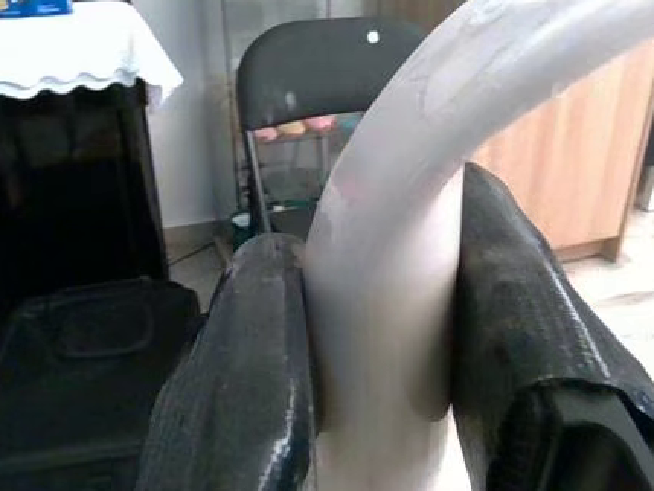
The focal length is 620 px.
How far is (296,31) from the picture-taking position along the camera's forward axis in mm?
1020

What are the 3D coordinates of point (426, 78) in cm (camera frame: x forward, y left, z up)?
(6.3, -1.0, 1.7)

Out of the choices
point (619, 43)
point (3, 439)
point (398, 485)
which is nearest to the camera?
point (619, 43)

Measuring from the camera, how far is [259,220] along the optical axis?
3.329 feet

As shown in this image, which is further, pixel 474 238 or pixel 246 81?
pixel 246 81

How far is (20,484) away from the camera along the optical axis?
2.649 ft

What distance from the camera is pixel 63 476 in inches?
32.12

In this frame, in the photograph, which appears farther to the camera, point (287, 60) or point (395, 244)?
point (287, 60)

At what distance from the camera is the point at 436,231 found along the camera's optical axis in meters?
0.069

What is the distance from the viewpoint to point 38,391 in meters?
0.907

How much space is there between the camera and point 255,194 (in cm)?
101.3

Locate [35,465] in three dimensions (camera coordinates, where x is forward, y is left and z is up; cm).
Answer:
(80.5, 39.0, -29.5)

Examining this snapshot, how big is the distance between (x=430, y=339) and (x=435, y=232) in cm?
1.5

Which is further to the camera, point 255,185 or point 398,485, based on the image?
point 255,185

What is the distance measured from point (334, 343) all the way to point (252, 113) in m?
0.971

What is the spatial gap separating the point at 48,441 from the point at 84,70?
0.550 meters

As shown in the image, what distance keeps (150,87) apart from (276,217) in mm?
295

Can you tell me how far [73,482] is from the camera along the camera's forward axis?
0.823m

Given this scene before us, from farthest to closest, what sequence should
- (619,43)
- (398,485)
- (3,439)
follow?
(3,439) → (398,485) → (619,43)

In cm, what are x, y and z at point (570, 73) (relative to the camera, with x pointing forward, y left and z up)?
(6.6, -2.6, 1.8)

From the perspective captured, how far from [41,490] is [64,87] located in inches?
23.13

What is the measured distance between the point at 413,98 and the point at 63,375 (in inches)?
39.08

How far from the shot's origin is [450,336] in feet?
0.255
